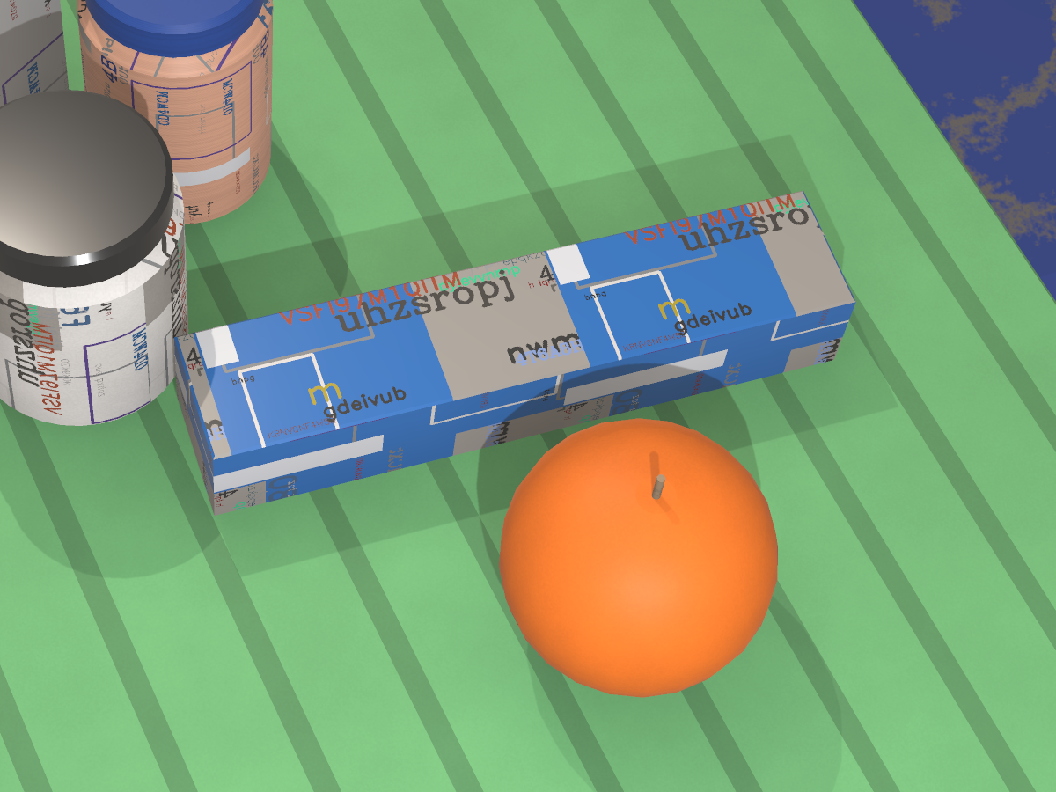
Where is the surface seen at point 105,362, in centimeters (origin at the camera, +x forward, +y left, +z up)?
(76.6, 12.8, 1.0)

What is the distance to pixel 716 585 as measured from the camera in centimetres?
71.8

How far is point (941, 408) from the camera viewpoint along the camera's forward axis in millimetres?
835

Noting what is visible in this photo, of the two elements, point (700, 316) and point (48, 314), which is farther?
point (700, 316)

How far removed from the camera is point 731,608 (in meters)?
0.723

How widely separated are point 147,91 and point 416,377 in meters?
0.120

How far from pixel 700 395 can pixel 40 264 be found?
0.226 meters

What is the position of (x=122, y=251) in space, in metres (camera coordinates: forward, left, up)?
(0.727, 0.116, 0.042)

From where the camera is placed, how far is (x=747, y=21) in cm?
91.2

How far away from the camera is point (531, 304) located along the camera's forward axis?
796mm

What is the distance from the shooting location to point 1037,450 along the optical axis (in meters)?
0.830

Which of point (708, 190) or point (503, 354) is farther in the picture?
point (708, 190)

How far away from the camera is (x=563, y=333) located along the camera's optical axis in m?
0.792

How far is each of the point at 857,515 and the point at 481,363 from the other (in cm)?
13.2

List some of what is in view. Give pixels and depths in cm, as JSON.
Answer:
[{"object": "box", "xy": [508, 350], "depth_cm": 78.7}]

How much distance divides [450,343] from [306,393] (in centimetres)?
4.8

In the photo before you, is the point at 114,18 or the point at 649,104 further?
the point at 649,104

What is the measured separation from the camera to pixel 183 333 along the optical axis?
0.799m
